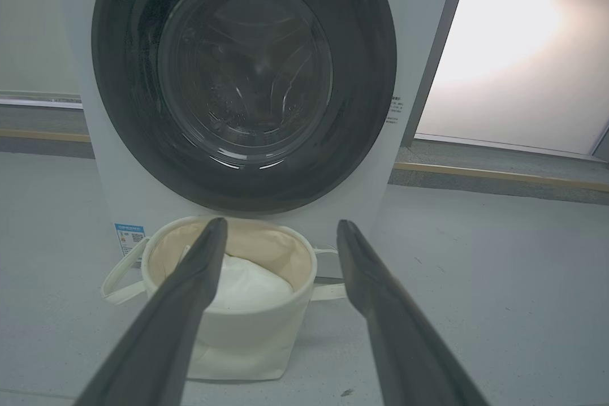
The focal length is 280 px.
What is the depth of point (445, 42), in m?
1.33
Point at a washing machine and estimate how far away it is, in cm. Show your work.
Position in the image: (249, 93)
Edges: (87, 125), (405, 125)
Apparent span = 405 - 87 = 318 px
Physical span ≈ 59.8 cm
Distance = focal length × physical span / apparent span = 280 × 59.8 / 318 = 52.7 cm
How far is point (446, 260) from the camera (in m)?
0.90
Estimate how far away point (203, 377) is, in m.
0.49
